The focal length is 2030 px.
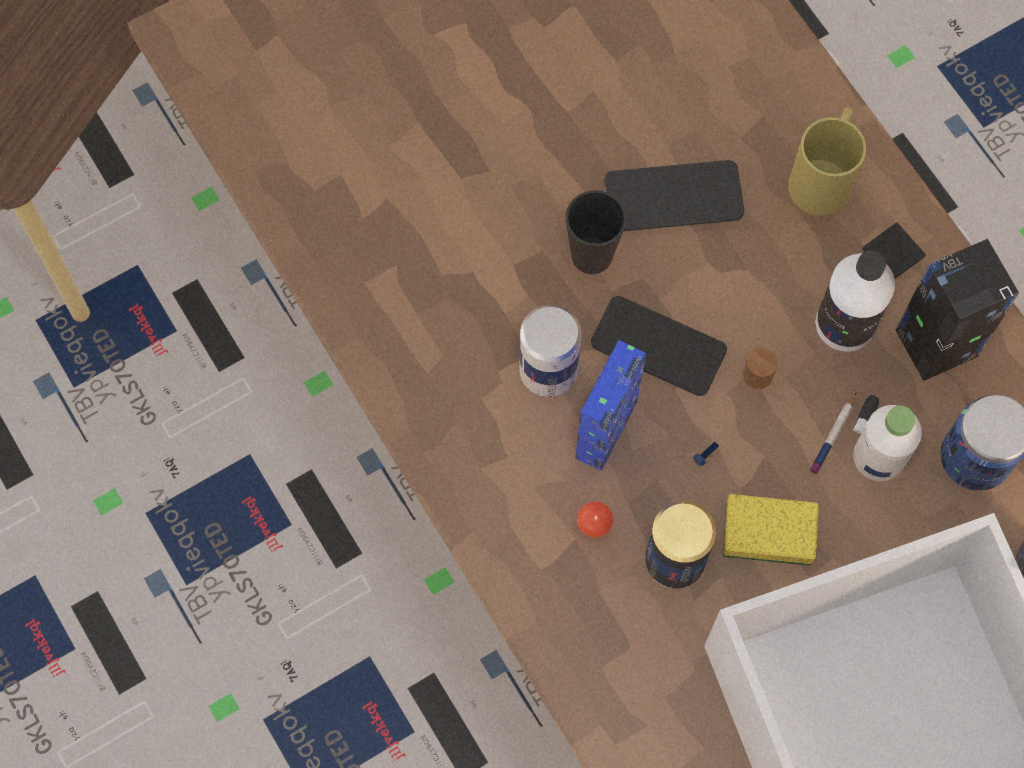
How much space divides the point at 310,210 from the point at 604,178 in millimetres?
345

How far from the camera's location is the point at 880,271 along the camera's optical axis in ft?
7.063

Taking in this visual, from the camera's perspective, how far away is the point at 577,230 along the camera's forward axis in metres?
2.321

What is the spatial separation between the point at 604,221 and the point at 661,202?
0.293 ft

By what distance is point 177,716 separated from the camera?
116.62 inches

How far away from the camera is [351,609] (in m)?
3.016

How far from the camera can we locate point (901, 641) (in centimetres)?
219.6

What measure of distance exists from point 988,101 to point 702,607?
1415 millimetres

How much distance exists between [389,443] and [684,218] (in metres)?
0.432

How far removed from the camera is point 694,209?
7.742 feet

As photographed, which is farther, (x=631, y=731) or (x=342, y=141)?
(x=342, y=141)

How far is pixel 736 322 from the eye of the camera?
2.322 metres

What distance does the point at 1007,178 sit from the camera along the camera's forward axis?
325.6cm

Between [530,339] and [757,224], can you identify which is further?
[757,224]

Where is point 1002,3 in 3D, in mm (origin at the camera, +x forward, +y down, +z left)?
(3362, -629, -811)

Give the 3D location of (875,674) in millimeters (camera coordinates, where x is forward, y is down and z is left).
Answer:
(2184, 312, -390)

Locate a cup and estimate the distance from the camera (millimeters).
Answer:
[594, 229], 2334 millimeters

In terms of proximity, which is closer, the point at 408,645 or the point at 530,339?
the point at 530,339
